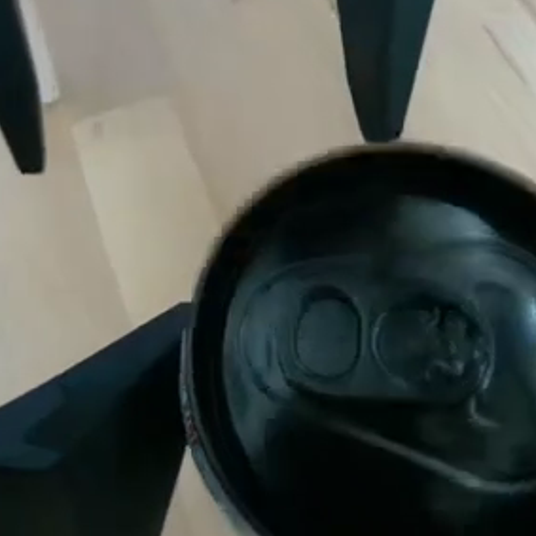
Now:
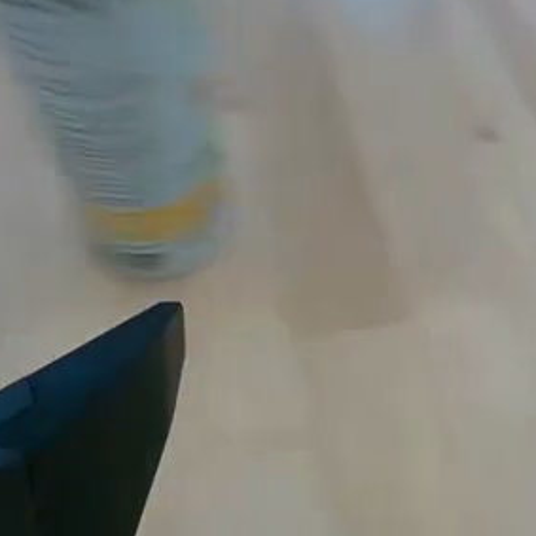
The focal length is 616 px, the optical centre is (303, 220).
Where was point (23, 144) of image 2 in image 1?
hidden
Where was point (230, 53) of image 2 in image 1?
hidden
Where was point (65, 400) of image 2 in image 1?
on the gripper
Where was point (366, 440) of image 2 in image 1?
out of view
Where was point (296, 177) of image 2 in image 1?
hidden
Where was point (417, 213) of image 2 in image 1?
out of view
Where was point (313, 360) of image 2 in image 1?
out of view
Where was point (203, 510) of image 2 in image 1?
out of view
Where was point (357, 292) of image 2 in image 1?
out of view
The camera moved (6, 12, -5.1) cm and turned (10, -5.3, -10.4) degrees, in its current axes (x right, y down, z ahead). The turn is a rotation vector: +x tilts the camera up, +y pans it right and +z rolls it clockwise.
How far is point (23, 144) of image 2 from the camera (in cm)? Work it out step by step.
In image 1: hidden, so can't triangulate
Depth ≈ 27.3 cm
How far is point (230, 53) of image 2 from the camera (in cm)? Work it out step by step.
In image 1: hidden, so can't triangulate
Depth ≈ 31.5 cm
